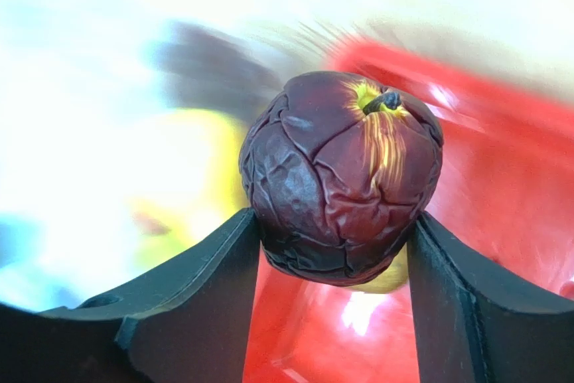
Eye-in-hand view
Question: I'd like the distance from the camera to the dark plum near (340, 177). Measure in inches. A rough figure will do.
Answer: From the lens, the dark plum near (340, 177) is about 5 inches away.

